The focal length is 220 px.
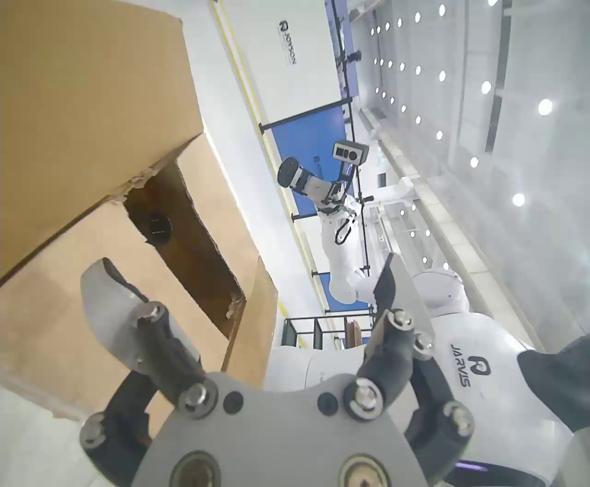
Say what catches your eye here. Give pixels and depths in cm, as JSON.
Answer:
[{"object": "cardboard", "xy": [91, 115], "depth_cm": 13.6}]

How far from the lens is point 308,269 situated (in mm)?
4148

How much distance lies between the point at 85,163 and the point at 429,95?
7.228 meters

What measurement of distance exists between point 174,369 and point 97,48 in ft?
0.659

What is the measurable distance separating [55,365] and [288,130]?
314.6 cm

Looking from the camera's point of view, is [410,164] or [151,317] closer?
[151,317]

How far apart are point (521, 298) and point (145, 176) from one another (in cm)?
615.5

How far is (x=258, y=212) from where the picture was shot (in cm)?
260.3

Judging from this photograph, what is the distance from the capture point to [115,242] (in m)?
0.160

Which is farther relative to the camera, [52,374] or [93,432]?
[52,374]

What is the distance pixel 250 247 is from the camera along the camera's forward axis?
389 mm

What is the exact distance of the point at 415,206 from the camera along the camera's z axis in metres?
6.092

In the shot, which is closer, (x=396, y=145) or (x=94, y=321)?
(x=94, y=321)

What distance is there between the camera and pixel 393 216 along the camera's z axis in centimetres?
624.4

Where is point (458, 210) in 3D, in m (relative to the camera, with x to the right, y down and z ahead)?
(4.351, -0.920, 5.250)

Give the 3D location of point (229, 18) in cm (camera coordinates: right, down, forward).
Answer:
(-52.9, -232.7, 208.7)

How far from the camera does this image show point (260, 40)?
2176 millimetres

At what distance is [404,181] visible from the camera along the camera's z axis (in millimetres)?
6055
